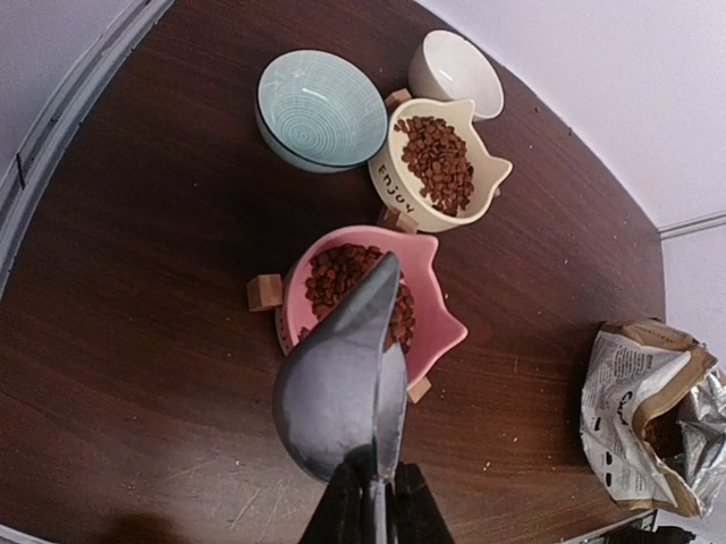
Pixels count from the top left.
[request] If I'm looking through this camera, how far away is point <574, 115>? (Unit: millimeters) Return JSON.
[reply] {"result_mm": 608}
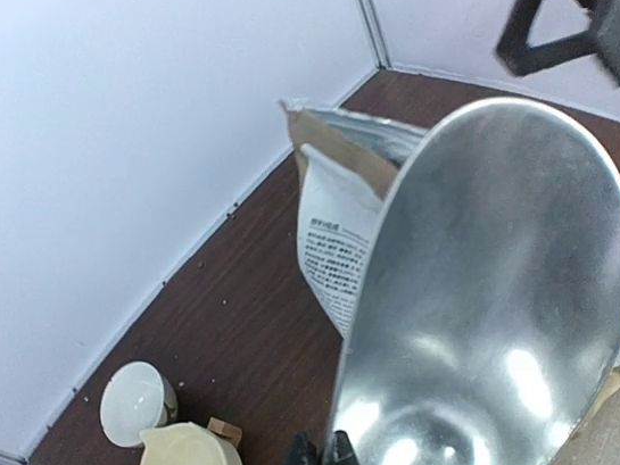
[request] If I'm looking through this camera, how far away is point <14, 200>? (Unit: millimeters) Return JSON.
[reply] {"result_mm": 434}
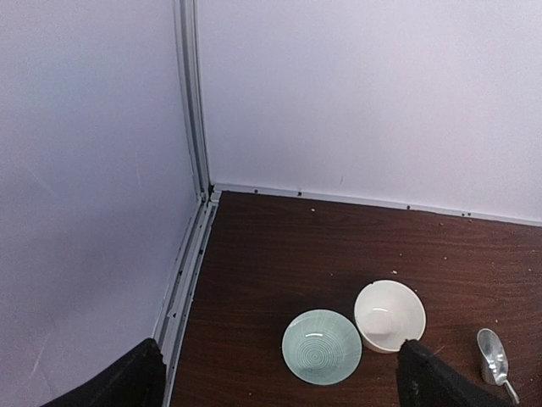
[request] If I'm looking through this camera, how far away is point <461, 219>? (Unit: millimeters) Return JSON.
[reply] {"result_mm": 624}
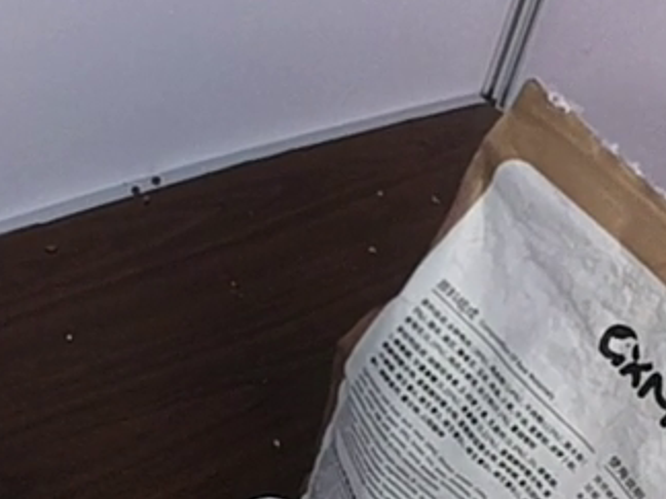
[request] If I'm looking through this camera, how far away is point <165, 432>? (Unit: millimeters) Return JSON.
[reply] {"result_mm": 460}
